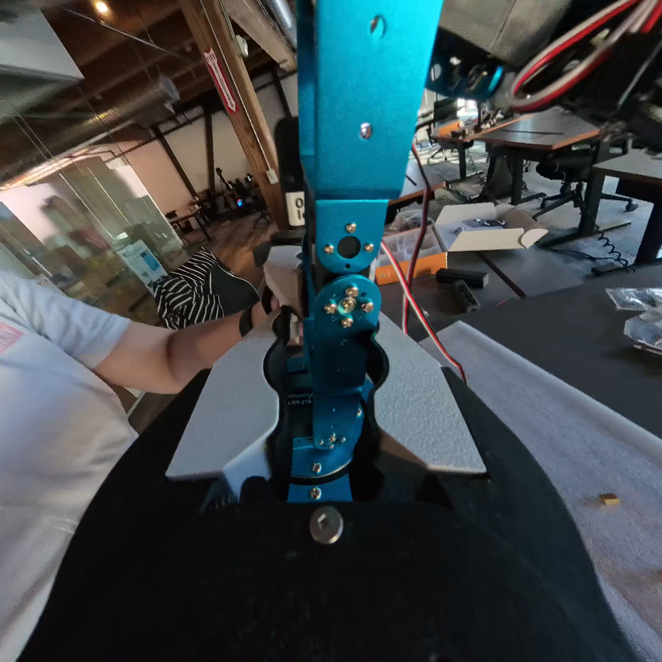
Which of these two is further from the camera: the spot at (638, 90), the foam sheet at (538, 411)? foam sheet at (538, 411)
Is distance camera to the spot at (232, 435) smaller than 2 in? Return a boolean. false
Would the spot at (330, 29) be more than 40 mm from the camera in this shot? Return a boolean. true
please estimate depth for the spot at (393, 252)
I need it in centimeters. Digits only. 127.7
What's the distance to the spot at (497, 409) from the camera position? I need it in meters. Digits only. 0.263
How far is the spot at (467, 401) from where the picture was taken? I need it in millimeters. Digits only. 80
